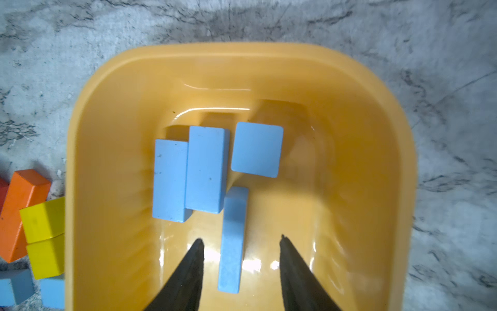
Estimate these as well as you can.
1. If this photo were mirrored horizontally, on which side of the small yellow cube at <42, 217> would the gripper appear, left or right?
left
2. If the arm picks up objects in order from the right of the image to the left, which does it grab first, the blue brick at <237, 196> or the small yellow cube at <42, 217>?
the blue brick
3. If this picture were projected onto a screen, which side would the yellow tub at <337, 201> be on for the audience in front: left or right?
right
